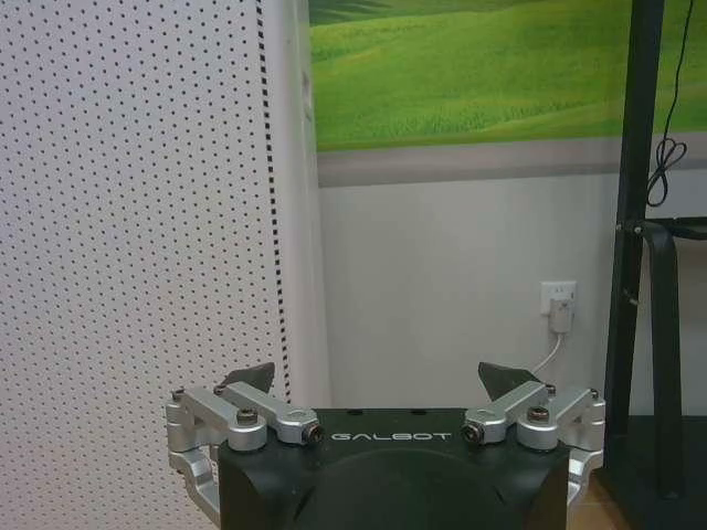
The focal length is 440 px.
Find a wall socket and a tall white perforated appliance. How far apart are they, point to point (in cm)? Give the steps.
Wall socket: at (550, 289), depth ≈ 106.2 cm
Tall white perforated appliance: at (160, 253), depth ≈ 59.8 cm
Gap across the image ≈ 75.1 cm
Depth gap = 106.2 - 59.8 = 46.4 cm
Distance = √(gap across the image² + depth gap²) = √(75.1² + 46.4²) = 88.3 cm
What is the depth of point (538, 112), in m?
0.991
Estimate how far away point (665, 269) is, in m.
0.804
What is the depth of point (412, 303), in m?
1.098
